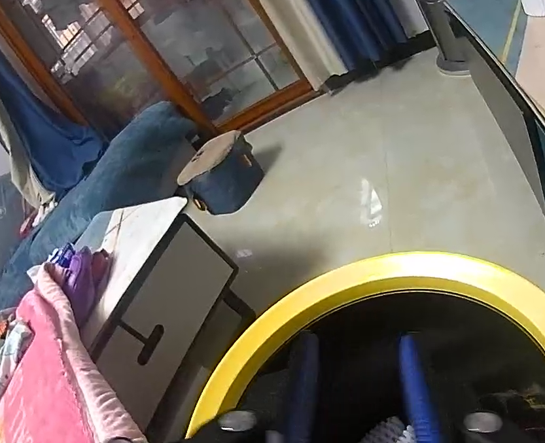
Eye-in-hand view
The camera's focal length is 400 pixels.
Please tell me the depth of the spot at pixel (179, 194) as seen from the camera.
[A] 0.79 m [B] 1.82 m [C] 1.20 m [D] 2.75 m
[B]
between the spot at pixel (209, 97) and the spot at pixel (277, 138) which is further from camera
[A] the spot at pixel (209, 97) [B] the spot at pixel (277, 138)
[A]
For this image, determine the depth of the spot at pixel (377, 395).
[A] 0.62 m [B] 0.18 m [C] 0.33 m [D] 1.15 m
[C]
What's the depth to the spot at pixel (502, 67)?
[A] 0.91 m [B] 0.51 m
[B]
